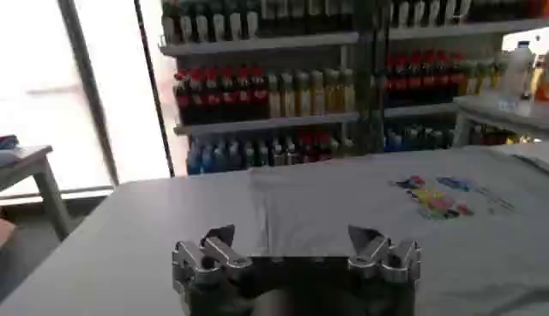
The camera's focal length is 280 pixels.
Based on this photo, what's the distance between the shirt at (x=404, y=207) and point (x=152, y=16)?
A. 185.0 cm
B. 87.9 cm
A

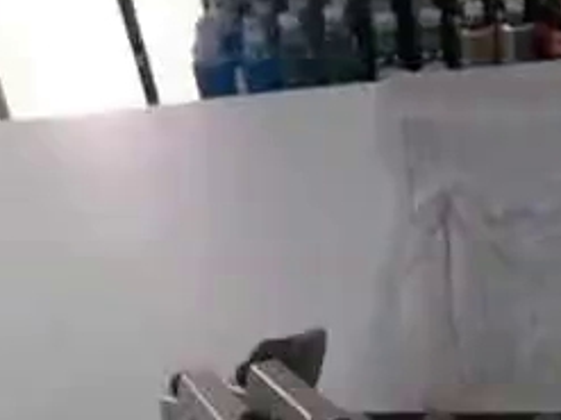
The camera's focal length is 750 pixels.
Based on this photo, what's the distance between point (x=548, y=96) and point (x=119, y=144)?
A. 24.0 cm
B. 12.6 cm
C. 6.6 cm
A

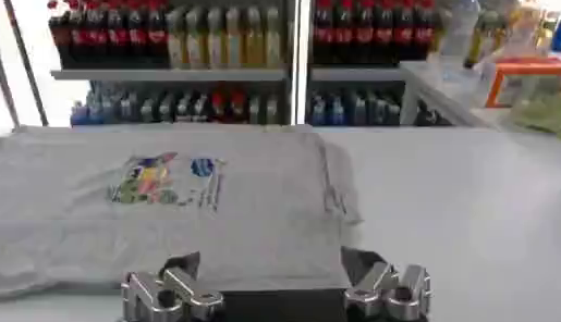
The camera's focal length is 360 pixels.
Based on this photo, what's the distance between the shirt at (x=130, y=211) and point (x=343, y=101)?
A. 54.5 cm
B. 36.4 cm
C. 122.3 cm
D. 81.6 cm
C

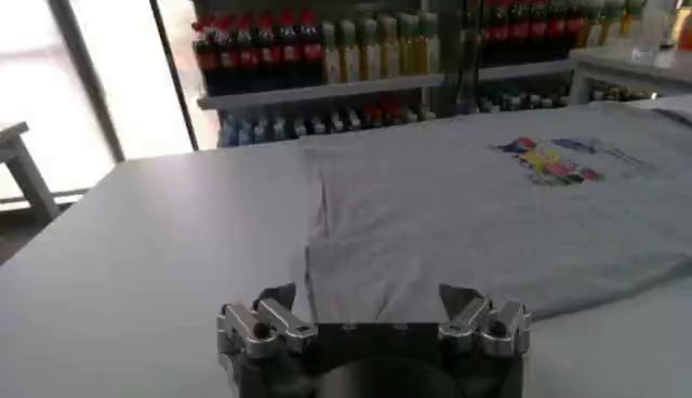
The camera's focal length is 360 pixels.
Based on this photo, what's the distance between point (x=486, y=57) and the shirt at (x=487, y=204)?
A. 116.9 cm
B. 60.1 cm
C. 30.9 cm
A

